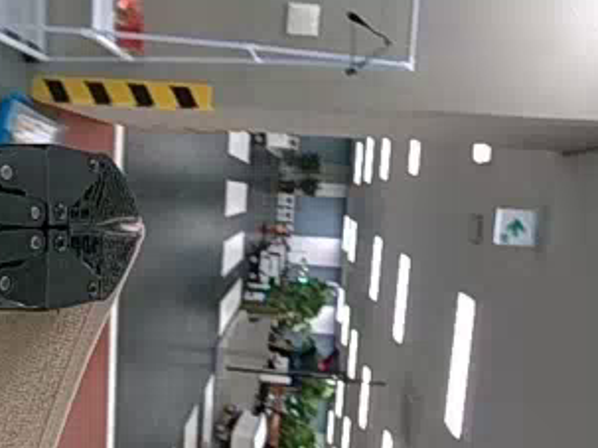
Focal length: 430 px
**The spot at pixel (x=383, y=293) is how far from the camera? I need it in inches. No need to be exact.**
294 in.

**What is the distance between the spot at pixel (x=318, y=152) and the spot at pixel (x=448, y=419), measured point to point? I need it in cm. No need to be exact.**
833 cm.

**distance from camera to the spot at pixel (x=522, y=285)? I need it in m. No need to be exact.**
2.91 m.

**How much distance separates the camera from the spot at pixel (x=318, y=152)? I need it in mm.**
11369 mm.

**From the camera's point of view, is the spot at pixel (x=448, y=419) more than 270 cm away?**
Yes.

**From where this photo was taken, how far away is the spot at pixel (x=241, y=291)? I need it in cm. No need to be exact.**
847 cm.

